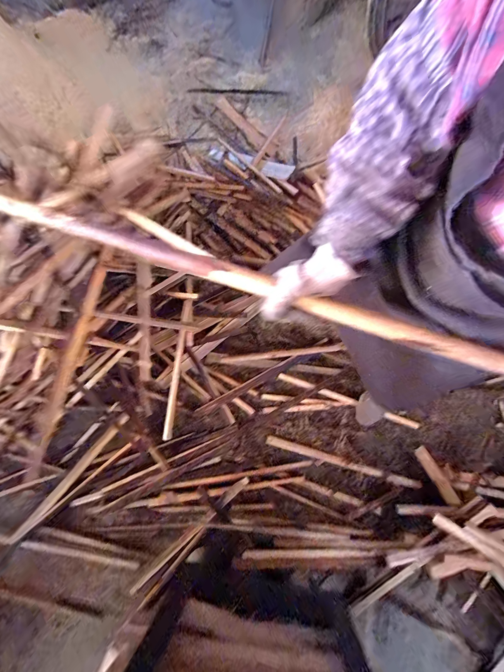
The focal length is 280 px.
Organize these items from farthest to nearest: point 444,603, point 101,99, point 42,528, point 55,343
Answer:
1. point 101,99
2. point 42,528
3. point 444,603
4. point 55,343

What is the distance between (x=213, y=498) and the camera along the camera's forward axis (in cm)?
88.2

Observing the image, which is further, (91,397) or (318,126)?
(318,126)

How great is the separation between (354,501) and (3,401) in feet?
3.670

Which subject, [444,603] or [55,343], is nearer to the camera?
[55,343]

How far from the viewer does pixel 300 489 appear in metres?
0.911

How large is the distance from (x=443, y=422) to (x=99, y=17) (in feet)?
9.533

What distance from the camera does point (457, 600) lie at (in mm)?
797

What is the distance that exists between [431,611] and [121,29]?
3.098 m

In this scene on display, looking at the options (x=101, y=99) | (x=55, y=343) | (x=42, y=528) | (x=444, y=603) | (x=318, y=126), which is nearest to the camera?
(x=55, y=343)

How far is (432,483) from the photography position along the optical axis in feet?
2.798

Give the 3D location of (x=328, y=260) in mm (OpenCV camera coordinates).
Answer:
(97, -95, 348)

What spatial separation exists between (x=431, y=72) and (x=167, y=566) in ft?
3.979

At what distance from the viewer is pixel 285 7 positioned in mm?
1505

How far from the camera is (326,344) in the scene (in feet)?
3.153

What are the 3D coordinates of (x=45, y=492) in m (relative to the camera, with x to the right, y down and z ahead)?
(-0.750, 0.569, 1.004)

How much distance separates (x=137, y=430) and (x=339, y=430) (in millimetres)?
697

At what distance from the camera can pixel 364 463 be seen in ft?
2.940

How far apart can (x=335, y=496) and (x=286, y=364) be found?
45.6cm

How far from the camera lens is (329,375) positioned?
0.965m

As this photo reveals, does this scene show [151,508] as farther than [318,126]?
No

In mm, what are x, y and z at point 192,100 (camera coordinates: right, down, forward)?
(-305, -1209, 1420)

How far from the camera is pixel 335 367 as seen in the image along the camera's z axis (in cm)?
97.0
